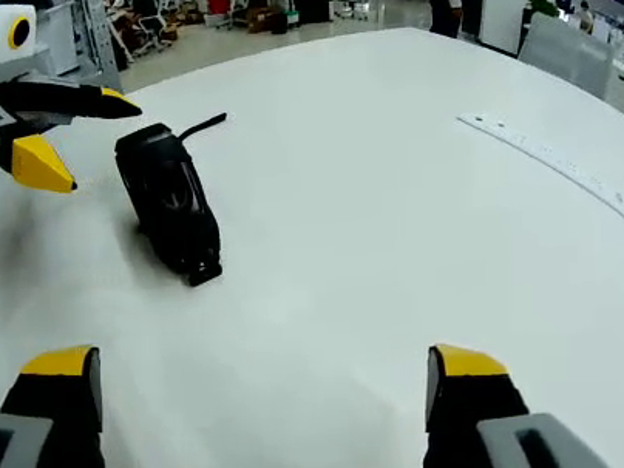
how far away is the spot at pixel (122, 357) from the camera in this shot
16.4 cm
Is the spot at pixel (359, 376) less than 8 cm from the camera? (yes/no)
no
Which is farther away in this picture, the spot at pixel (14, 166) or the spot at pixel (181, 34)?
the spot at pixel (181, 34)
